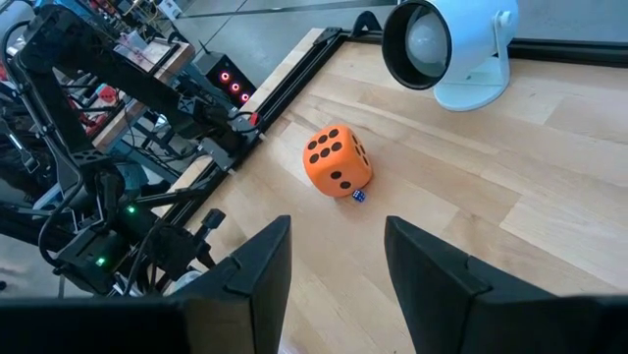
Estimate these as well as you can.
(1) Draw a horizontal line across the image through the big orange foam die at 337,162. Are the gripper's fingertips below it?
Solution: Yes.
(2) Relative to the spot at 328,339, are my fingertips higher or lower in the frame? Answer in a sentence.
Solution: The fingertips are higher in the frame.
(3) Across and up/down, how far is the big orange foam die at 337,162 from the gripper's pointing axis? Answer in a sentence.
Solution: In the tool frame, pointing the fingers straight at the big orange foam die at 337,162 calls for a shift of 0.9 inches to the right and 3.4 inches down.
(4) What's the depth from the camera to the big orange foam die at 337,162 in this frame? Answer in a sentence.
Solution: Looking through the camera, the big orange foam die at 337,162 is about 17.7 inches away.
